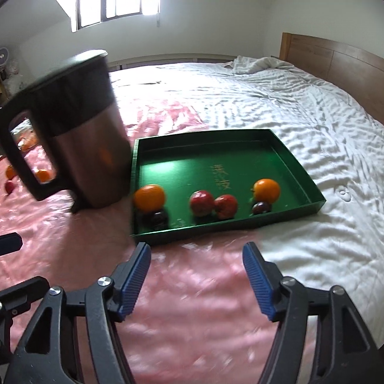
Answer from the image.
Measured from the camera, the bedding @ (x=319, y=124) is 501 millimeters away.
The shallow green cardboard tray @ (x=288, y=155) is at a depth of 331 millimeters.
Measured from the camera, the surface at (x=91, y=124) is 194 millimeters away.
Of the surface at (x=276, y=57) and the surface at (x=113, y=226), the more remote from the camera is the surface at (x=276, y=57).
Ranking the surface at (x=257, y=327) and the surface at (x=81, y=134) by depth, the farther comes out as the surface at (x=81, y=134).
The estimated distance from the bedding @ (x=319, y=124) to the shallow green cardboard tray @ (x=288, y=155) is 352 millimeters.
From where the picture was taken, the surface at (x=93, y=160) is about 228 millimeters away.
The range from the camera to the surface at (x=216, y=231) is 225 millimeters.
